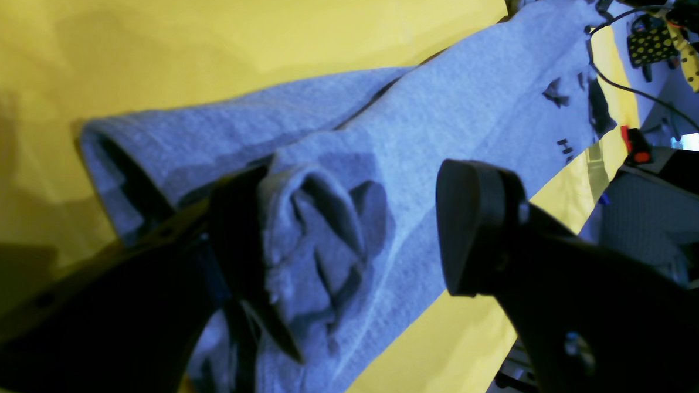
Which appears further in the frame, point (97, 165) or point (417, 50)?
point (417, 50)

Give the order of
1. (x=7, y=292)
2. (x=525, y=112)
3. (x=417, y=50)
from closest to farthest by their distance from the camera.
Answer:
(x=7, y=292), (x=417, y=50), (x=525, y=112)

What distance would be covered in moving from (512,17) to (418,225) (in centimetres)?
25.9

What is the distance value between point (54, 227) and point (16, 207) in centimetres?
1.2

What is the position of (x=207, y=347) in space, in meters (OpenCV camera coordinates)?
(-0.059, 0.063, 0.134)

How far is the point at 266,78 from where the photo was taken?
0.547 ft

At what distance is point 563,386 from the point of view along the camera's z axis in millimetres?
64

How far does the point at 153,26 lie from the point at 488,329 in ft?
1.031

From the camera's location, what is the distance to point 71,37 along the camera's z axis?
12.2 centimetres

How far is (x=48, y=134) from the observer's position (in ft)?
0.381

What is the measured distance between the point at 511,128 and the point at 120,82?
0.312 m

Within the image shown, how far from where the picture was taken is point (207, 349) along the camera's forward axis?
13.4 cm

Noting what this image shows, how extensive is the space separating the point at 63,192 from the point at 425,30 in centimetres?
23.9

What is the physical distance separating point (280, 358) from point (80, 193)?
100 millimetres

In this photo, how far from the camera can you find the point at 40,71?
11.6 cm

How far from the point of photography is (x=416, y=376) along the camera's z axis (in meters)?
0.218

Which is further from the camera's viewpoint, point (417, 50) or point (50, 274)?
point (417, 50)

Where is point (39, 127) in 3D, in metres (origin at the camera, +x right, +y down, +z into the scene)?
(-0.109, -0.024, 0.115)

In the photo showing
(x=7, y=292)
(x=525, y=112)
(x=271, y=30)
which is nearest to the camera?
(x=7, y=292)

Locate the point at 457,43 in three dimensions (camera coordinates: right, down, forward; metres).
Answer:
(0.088, -0.125, 0.259)

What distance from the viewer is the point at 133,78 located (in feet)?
0.434

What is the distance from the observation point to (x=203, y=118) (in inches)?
4.61

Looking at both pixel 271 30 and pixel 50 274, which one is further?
pixel 271 30
